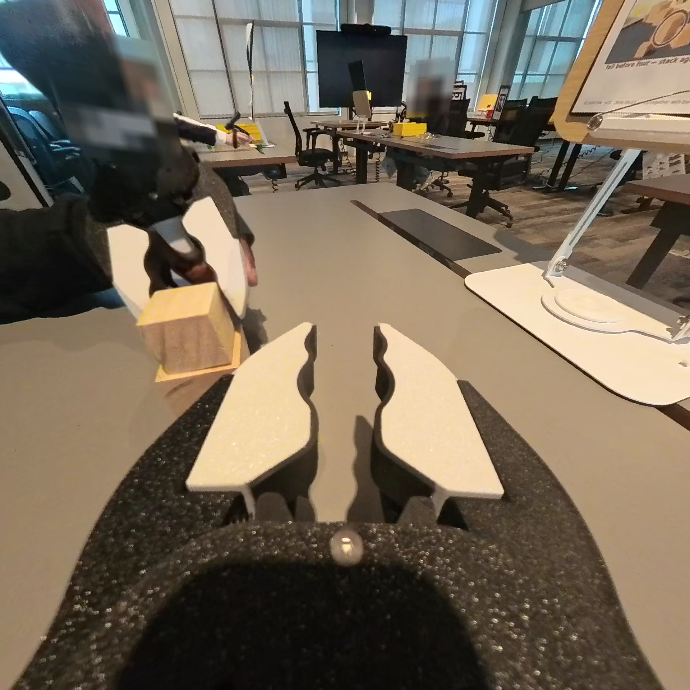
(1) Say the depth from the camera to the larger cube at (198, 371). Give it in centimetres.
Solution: 19
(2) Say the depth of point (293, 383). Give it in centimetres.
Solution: 9
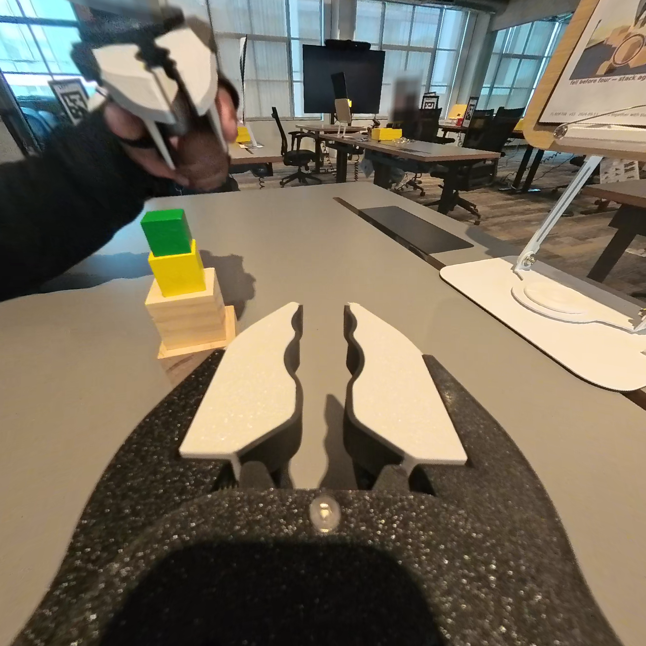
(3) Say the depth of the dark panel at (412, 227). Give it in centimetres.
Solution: 52
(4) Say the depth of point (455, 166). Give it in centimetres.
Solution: 231
